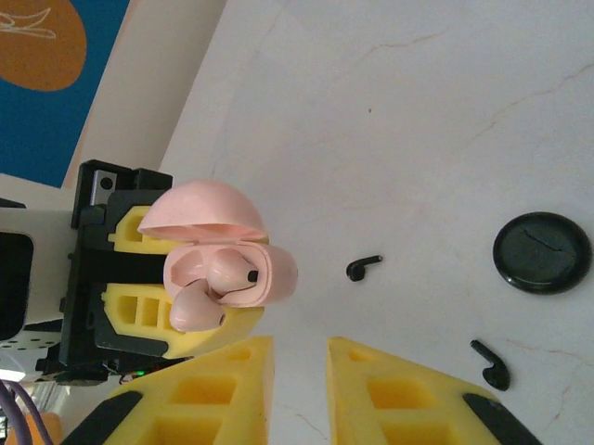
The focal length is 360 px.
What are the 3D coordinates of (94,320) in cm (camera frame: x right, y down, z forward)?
(-8.5, 4.2, 15.4)

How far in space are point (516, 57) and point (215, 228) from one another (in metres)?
0.27

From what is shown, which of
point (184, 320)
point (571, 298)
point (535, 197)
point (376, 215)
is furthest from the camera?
point (376, 215)

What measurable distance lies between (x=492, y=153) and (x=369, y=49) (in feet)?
0.59

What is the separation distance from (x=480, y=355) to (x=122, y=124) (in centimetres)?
68.5

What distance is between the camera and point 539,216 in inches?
8.38

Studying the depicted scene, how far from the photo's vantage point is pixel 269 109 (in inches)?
18.49

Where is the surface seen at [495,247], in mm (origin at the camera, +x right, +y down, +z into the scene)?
(127, 16, 228)

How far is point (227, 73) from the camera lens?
0.58 metres

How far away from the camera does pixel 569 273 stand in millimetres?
196

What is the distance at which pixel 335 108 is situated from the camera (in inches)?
15.09

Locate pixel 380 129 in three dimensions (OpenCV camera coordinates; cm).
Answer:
(7.9, -8.5, 33.6)

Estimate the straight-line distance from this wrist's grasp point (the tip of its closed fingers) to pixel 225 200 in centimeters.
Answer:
4.8

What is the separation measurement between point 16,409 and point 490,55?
0.41 m

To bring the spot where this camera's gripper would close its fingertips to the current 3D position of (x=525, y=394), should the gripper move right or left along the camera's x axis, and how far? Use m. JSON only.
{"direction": "right", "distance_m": 0.135}

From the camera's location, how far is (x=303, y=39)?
0.45 meters

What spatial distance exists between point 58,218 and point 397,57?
0.31 m

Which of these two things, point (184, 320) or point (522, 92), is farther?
point (522, 92)

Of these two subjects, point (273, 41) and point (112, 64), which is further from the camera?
point (112, 64)

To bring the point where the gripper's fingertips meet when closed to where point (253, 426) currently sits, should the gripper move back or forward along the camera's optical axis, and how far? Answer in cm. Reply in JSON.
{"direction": "back", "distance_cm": 3.3}

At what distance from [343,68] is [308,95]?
0.170 feet

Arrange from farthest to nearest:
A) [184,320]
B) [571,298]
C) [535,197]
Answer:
[535,197] → [571,298] → [184,320]

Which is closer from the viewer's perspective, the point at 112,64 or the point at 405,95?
the point at 405,95

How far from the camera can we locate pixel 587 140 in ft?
0.72

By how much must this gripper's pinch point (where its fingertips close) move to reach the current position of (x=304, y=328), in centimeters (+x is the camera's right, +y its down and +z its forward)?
(0.9, 6.7, 24.8)

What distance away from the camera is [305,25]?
0.46 m

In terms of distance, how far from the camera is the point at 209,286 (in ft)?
0.38
